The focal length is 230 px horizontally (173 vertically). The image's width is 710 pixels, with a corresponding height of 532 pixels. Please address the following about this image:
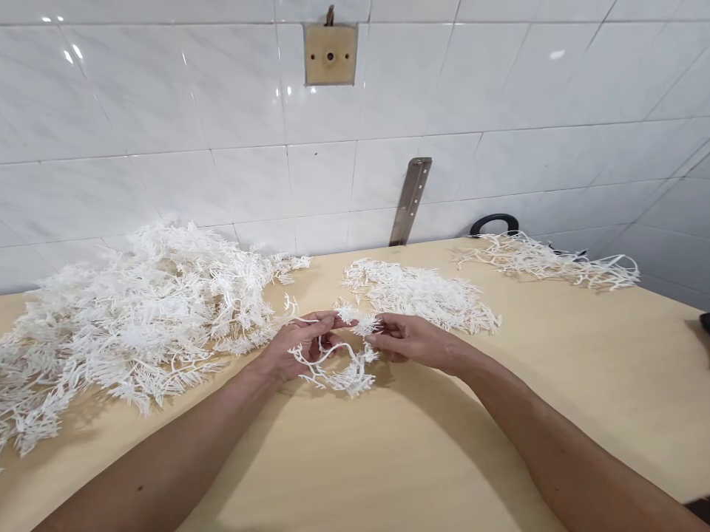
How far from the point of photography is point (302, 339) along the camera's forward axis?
306mm

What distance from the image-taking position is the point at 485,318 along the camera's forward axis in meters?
0.500

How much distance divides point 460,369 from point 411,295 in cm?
20.8

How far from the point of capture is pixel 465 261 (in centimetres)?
68.2

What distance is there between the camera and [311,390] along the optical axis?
1.063 ft

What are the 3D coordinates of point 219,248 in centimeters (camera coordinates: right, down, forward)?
(-25.6, -4.6, 40.1)

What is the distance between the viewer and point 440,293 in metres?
0.518

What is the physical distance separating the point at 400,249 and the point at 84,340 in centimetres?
74.7

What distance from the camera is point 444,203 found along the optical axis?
726 mm

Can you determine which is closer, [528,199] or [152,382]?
[152,382]

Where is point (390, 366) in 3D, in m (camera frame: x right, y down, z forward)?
(0.050, 0.201, 0.377)

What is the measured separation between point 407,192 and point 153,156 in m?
0.571

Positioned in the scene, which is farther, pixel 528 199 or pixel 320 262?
pixel 528 199

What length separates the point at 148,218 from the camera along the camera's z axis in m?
0.422

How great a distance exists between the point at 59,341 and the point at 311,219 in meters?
0.598

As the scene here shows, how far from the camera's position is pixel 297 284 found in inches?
20.79

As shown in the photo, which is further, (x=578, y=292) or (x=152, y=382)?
(x=578, y=292)

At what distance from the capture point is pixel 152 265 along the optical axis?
36.1cm

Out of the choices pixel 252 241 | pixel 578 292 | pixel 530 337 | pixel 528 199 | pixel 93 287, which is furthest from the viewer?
pixel 528 199

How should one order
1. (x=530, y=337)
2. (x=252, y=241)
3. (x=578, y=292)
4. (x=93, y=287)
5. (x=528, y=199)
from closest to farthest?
(x=93, y=287) < (x=530, y=337) < (x=252, y=241) < (x=578, y=292) < (x=528, y=199)

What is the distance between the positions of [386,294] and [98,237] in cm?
66.7

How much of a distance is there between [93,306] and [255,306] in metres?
0.279

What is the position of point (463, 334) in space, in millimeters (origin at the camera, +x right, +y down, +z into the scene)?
(177, 156, 463)
